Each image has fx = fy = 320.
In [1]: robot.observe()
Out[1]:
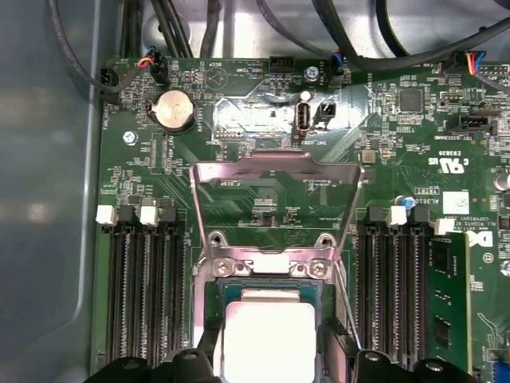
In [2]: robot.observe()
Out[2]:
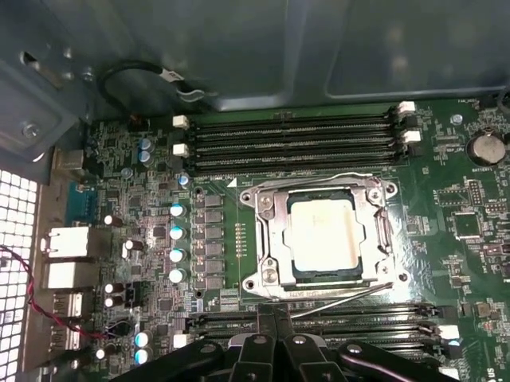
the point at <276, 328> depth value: 129 millimetres
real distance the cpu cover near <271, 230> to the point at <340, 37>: 114 millimetres
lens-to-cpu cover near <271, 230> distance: 197 millimetres
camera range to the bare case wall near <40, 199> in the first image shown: 125 millimetres
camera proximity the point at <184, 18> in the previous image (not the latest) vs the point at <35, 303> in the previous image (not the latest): the point at <35, 303> in the previous image (not the latest)
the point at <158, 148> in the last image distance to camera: 220 millimetres
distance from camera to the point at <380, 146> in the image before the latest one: 163 millimetres
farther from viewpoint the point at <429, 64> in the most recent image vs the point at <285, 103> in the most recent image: the point at <285, 103> in the most recent image
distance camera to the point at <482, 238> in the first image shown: 158 millimetres
